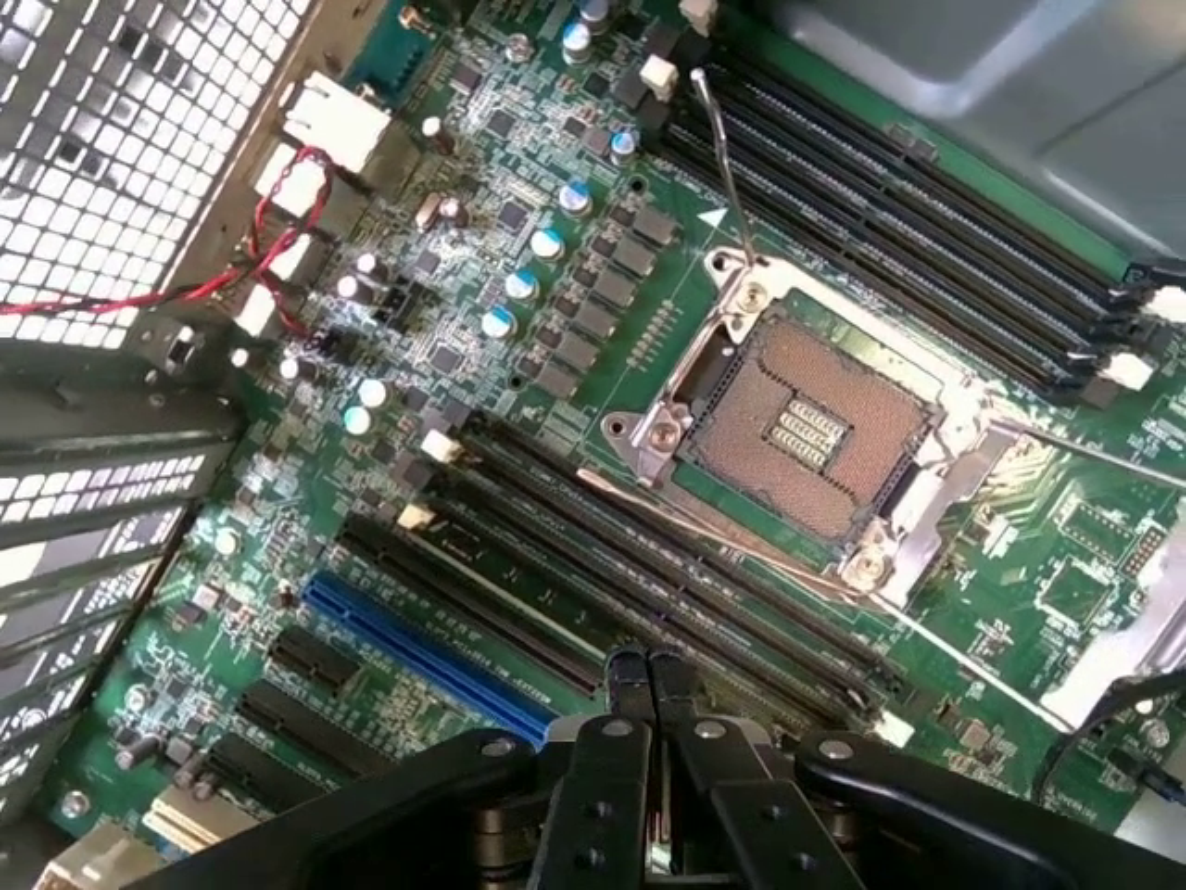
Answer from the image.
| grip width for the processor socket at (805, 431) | 2.3 inches |
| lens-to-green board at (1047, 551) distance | 8.3 inches |
